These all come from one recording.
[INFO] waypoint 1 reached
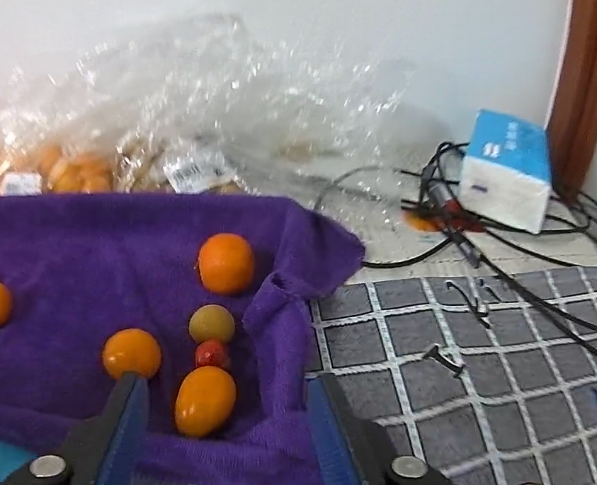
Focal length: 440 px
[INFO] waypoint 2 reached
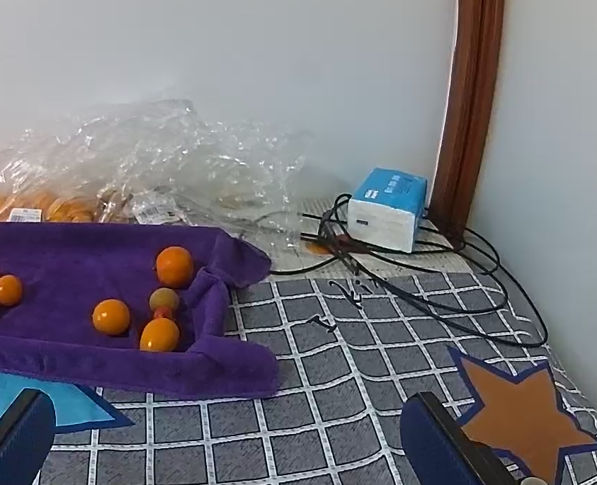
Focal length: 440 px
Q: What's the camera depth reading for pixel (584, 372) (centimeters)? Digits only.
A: 41.8
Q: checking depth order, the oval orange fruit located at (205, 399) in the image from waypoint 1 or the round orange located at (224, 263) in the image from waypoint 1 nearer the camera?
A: oval orange fruit
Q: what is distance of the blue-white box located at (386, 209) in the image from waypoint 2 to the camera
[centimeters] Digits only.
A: 53.2
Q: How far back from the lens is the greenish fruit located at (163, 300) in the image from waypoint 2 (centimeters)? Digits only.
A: 38.7
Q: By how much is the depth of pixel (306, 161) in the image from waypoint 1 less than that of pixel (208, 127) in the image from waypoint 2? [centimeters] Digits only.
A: 12.6
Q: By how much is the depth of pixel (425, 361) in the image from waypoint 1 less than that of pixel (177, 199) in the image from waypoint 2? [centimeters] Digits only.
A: 25.4
